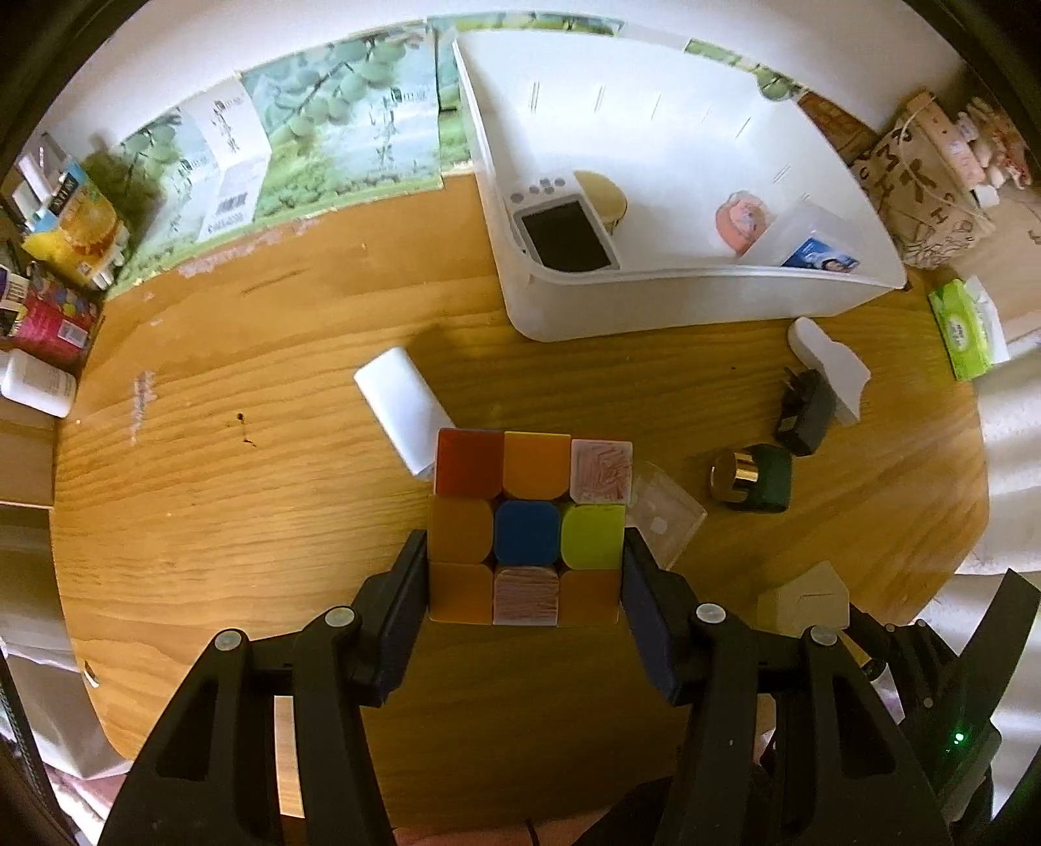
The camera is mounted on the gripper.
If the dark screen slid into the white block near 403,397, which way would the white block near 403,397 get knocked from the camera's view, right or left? left
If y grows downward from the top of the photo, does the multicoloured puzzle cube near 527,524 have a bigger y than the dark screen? yes
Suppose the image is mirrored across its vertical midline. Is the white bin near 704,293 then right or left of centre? left
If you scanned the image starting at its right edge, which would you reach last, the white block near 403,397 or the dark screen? the white block
